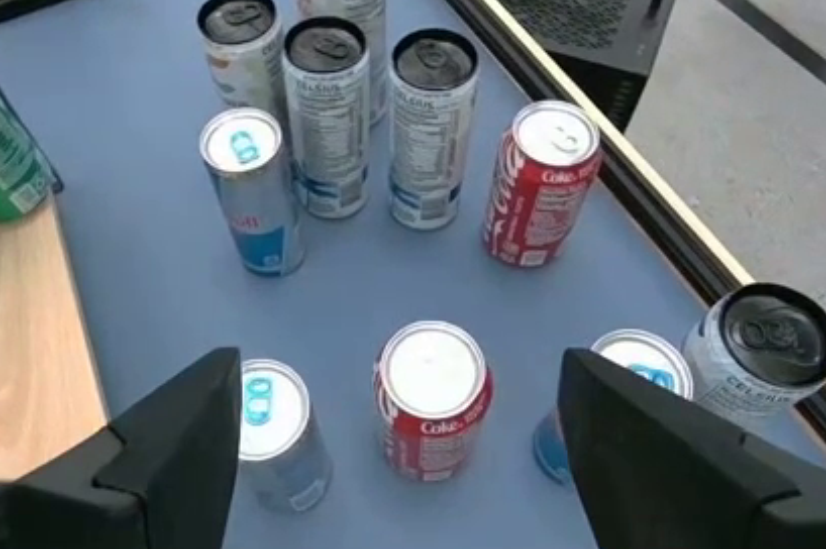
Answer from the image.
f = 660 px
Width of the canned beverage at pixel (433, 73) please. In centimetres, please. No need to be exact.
5 cm
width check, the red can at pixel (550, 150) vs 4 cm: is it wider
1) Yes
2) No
1
